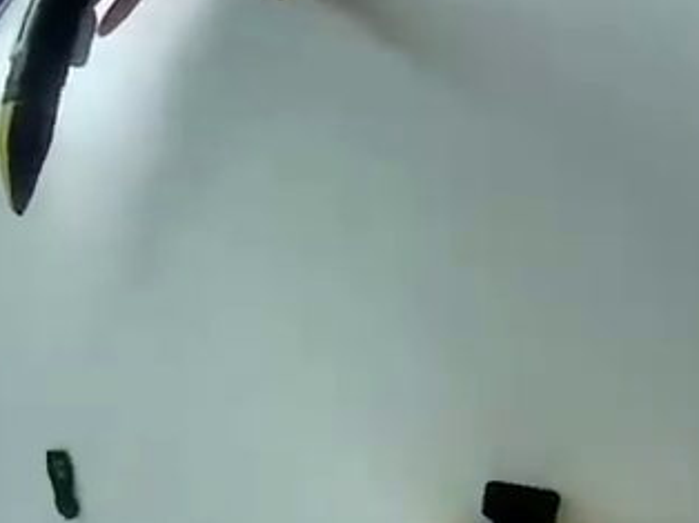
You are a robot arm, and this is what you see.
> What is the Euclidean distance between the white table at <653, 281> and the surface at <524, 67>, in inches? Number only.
3.3
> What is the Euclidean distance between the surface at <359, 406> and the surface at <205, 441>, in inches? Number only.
2.5
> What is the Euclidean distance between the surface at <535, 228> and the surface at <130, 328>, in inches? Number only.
6.4
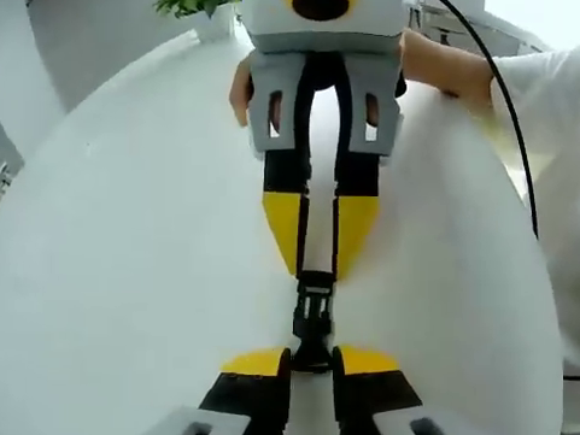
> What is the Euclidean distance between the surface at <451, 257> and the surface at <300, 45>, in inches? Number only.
6.4
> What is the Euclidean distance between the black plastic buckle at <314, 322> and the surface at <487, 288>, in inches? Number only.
4.7
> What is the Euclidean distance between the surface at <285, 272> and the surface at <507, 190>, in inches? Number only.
8.5
